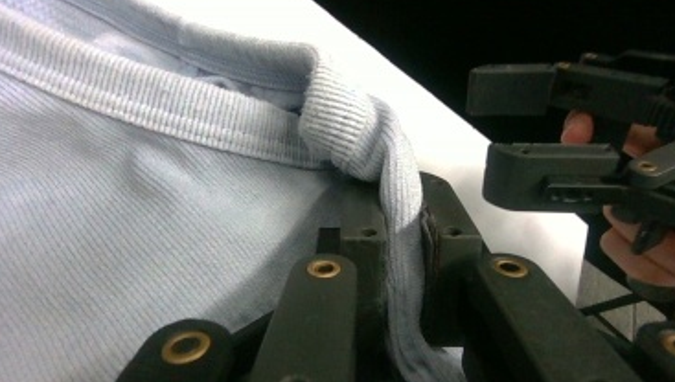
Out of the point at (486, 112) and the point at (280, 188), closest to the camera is the point at (280, 188).
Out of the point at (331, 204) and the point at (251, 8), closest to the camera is the point at (331, 204).
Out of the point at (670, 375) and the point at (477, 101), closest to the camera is the point at (670, 375).
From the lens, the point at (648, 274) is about 18.4 cm away.
